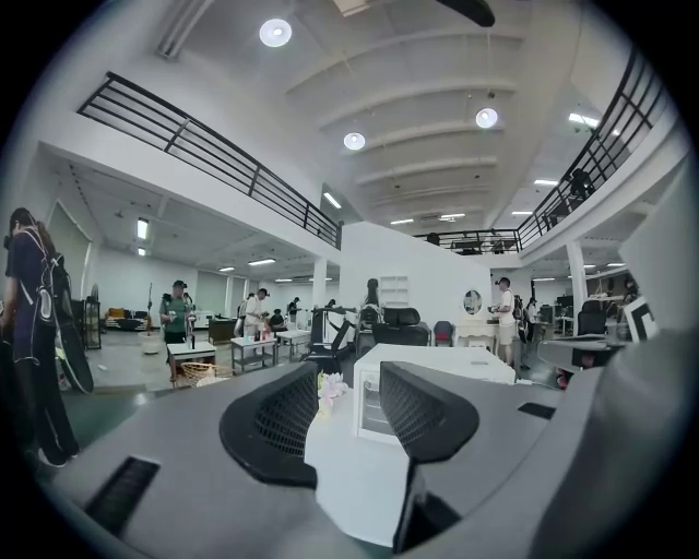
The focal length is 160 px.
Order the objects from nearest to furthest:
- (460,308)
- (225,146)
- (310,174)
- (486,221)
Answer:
(225,146), (460,308), (310,174), (486,221)

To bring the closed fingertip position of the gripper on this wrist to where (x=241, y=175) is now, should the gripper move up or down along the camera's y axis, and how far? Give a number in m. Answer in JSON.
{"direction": "up", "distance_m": 1.948}

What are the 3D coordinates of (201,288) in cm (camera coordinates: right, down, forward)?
(-595.1, 37.3, 533.2)

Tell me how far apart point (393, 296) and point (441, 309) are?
4.102 ft

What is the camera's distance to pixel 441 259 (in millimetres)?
3848

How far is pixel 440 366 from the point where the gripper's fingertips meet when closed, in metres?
0.417

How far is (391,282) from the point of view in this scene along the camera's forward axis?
13.823 ft

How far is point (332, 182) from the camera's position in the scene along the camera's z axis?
16.250ft

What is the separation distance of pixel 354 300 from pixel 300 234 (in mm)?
2293

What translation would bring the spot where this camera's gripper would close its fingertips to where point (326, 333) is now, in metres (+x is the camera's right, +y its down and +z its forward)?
(-0.484, 1.087, 3.234)

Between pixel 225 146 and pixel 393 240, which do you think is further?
pixel 393 240

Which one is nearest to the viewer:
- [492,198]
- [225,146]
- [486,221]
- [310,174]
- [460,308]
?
[225,146]

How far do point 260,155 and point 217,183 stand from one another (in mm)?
1459

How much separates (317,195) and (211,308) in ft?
20.294

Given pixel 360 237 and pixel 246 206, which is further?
pixel 360 237

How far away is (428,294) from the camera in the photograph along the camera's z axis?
3.857 m

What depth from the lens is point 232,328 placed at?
4.626 metres

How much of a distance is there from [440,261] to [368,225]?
7.616ft

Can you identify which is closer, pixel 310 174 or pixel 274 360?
pixel 274 360

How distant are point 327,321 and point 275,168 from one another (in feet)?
11.806

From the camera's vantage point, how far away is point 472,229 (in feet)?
25.909

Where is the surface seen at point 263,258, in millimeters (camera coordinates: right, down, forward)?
(-2723, -688, 4909)

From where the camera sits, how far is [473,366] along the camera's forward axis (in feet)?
1.157

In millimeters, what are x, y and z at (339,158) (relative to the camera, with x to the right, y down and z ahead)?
(-345, -4398, 5175)

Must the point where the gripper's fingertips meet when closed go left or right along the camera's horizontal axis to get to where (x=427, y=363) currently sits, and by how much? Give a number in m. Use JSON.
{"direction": "right", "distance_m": 0.225}

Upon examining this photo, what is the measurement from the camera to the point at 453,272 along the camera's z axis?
145.35 inches

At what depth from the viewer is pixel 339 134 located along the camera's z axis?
166.87 inches
